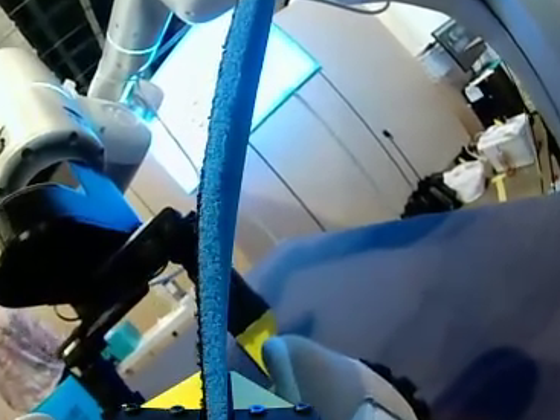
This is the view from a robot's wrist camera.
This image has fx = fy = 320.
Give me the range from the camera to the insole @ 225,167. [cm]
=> 7
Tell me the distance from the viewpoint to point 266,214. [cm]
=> 220
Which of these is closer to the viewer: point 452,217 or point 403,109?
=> point 452,217
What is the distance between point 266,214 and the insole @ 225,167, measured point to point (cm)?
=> 213
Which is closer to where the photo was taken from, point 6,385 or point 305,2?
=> point 6,385
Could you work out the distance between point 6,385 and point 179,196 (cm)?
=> 159
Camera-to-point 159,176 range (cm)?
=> 209
